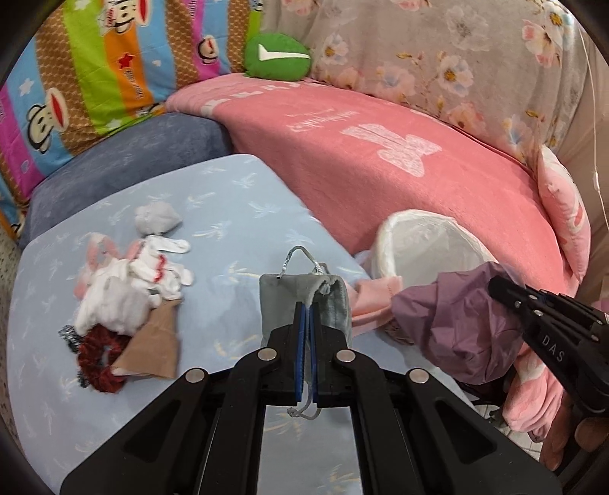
Checking: how far is the spot at pixel 335,370 from my camera right now? Answer: 7 cm from the camera.
Checking: how far is the bin located at 430,244 from my camera right now? Answer: 40 cm from the camera.
Checking: how far is the purple cloth located at 457,320 from my camera right now? Answer: 16 cm from the camera.
Checking: how far is the green cushion located at 278,57 from my camera right now? Answer: 84 cm from the camera.
Checking: how far is the crumpled grey wad located at 158,219 from my camera right now? Answer: 27 cm from the camera.
Checking: how far is the light blue table located at 236,213 from my camera right now? Answer: 34 cm from the camera.
